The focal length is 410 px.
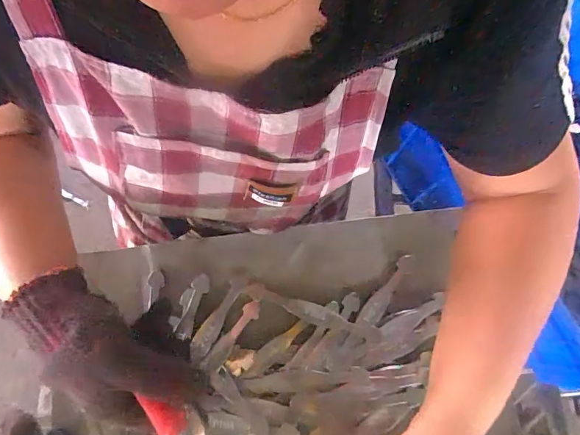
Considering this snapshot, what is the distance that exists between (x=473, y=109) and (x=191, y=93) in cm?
21.0

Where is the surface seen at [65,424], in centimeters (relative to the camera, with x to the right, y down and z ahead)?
(-22.6, 20.9, 39.7)

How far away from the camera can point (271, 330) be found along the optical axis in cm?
42.8

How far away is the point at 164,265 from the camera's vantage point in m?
0.435

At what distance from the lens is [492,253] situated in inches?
13.18

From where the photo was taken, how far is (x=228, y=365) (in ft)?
1.354

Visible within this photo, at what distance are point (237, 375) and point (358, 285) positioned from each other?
15.8cm

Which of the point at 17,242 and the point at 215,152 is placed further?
the point at 17,242

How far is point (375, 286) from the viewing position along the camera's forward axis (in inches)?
17.51

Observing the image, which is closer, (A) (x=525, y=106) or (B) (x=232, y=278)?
(A) (x=525, y=106)

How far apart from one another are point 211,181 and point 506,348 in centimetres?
24.8

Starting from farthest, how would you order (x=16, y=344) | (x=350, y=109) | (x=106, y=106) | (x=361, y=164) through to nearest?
1. (x=16, y=344)
2. (x=361, y=164)
3. (x=350, y=109)
4. (x=106, y=106)

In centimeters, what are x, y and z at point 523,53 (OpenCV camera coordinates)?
(14.8, -10.4, 26.9)

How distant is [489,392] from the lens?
0.295m

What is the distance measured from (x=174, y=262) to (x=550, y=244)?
343 mm

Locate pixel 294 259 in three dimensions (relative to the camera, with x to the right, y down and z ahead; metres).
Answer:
(0.004, 0.046, 0.448)

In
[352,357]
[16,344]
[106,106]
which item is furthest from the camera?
[16,344]

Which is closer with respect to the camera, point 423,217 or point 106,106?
point 106,106

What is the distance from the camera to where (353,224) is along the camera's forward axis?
1.510 ft

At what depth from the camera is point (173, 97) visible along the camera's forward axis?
0.826 feet

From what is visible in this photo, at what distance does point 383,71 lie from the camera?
26.6cm

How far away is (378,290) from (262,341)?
0.442 feet

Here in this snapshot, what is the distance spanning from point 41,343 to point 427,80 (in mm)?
341
